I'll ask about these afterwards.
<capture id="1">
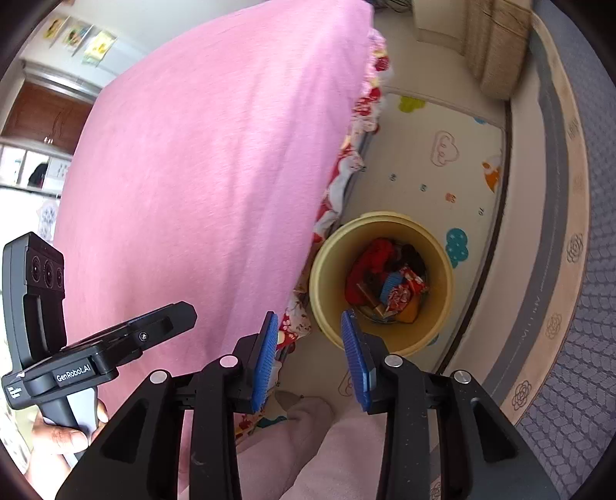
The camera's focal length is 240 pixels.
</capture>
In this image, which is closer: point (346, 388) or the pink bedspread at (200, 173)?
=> the pink bedspread at (200, 173)
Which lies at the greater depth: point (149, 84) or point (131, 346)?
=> point (149, 84)
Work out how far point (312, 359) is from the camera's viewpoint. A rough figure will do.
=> roughly 75 centimetres
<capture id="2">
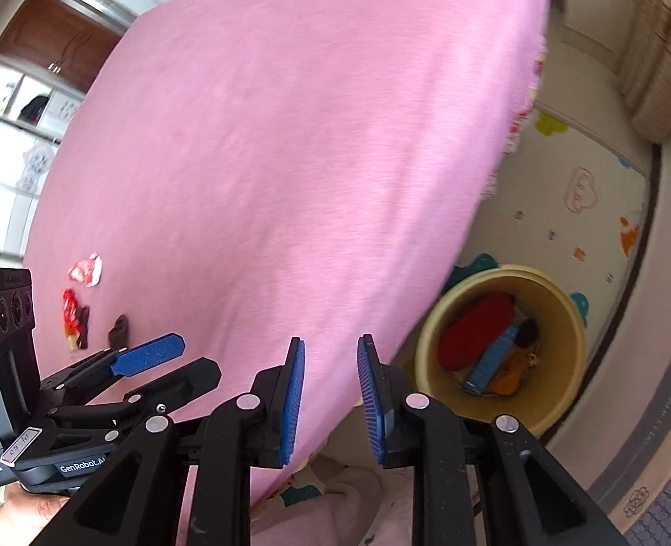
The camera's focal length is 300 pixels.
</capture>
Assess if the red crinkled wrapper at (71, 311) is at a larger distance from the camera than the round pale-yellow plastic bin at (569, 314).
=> yes
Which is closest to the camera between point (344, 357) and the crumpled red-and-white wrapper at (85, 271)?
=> point (344, 357)
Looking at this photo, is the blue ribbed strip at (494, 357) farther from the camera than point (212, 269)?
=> yes
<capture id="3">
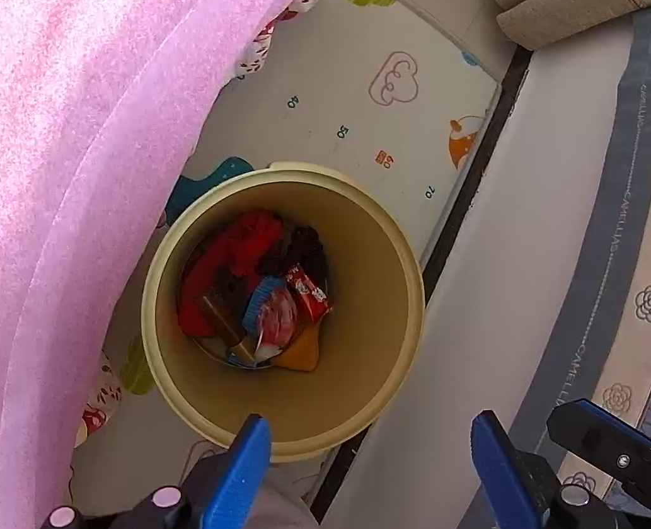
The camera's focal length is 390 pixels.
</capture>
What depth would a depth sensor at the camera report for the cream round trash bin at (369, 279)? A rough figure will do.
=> roughly 49 centimetres
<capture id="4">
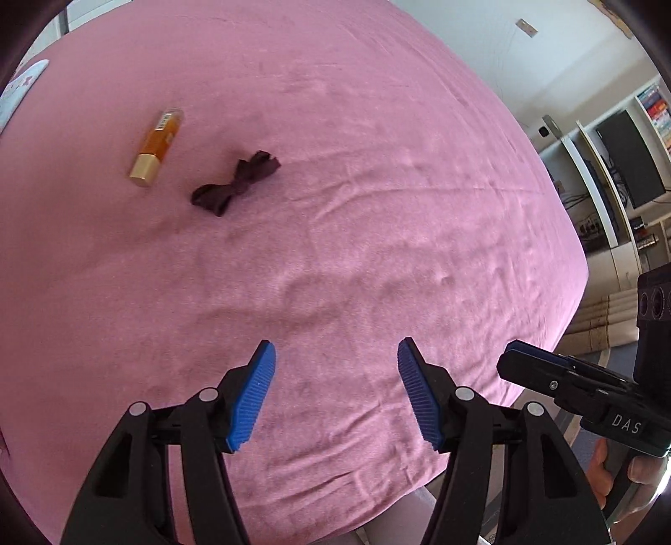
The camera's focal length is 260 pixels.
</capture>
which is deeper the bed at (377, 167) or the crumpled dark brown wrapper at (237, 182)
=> the bed
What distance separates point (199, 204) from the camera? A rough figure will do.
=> roughly 25 centimetres
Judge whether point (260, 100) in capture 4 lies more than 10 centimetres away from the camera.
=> yes
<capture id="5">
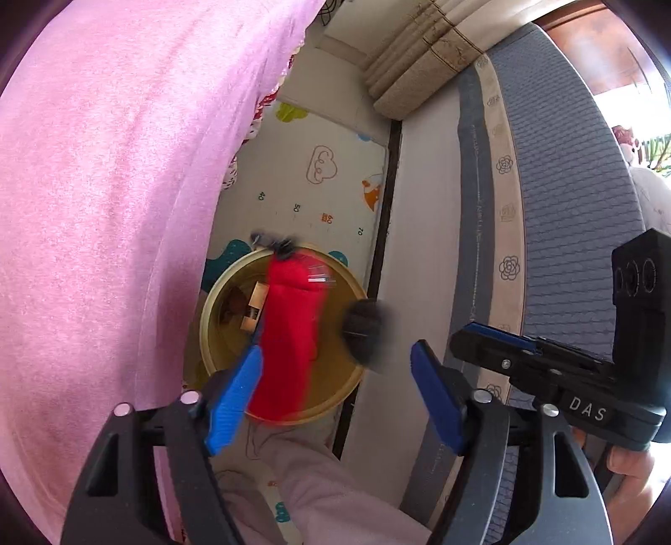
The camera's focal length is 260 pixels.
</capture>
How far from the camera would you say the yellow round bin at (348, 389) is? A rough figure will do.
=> roughly 42 centimetres
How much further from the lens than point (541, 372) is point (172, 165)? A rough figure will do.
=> roughly 5 centimetres
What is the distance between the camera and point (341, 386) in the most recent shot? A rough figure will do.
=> roughly 43 centimetres
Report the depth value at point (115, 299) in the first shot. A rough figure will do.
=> roughly 39 centimetres
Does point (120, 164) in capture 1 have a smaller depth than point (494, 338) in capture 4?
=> no
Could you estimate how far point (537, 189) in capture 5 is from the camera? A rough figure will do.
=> roughly 30 centimetres
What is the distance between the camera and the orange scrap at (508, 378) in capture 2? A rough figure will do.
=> roughly 53 centimetres
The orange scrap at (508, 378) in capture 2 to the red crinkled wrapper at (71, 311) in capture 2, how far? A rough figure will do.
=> roughly 96 centimetres
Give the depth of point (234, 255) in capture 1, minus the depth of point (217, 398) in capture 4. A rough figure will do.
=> 23 centimetres
